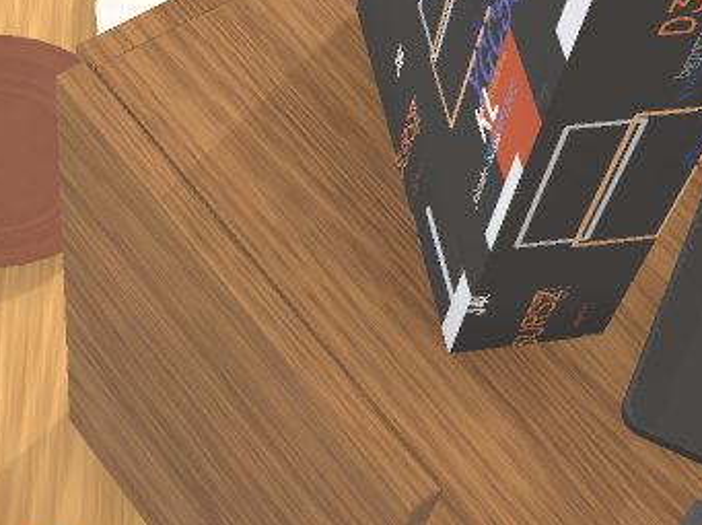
The point at <42, 322> is how far from the camera? No need to be exact.
Answer:
0.90 meters
The point at <604, 289> is how far from the camera? No need to be exact.
Answer:
0.55 meters
The point at <357, 410> is how far from the camera? No need to be exact.
Answer:
0.55 meters
The point at <575, 394> is how far from the camera? No need to be exact.
Answer:
0.56 meters
The point at <89, 371> is how far from the camera? No need to be exact.
Answer:
0.78 meters
The point at <346, 305> is how far from the camera? No need to be exact.
Answer:
0.57 meters
distance camera the point at <103, 330>
No need to be exact.
Answer:
0.73 meters
